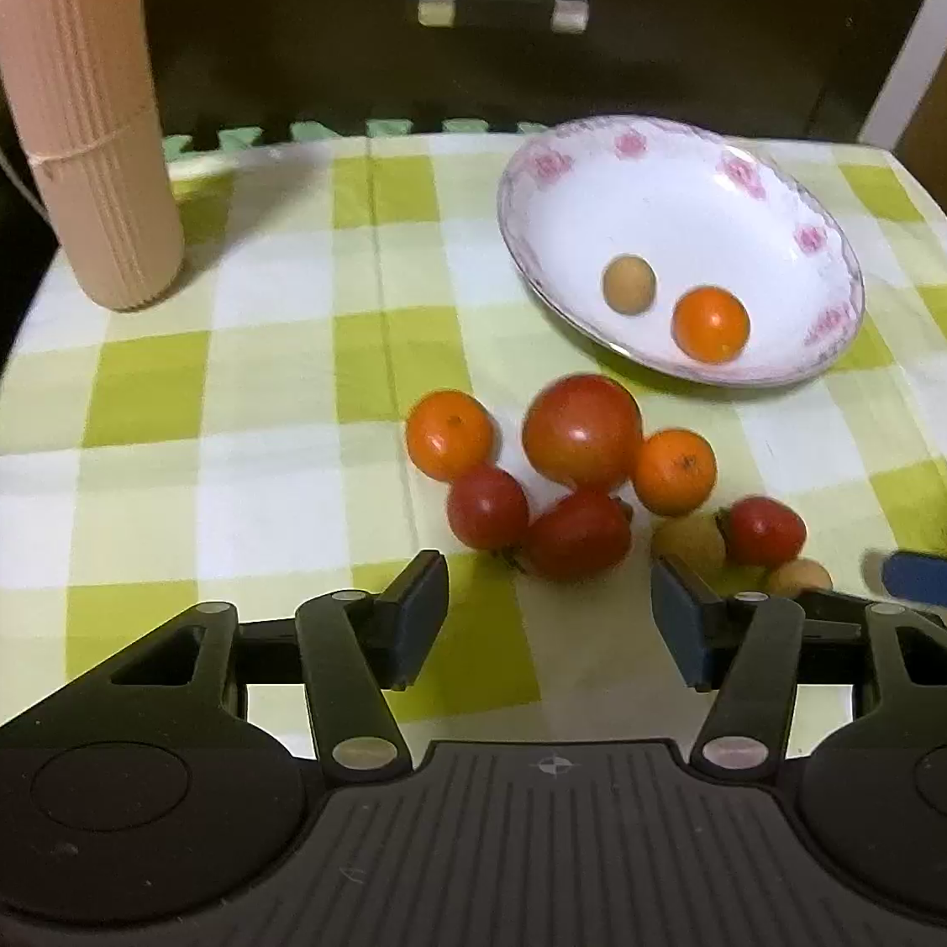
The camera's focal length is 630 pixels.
[INFO] the green-and-white checked tablecloth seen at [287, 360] observed depth: 243mm
[INFO] the tan longan - width: 23mm
[INFO] closer to viewer the flowered plate vs the large tomato: the large tomato
[INFO] farther of the small orange fruit and the ribbed pink cylinder: the small orange fruit
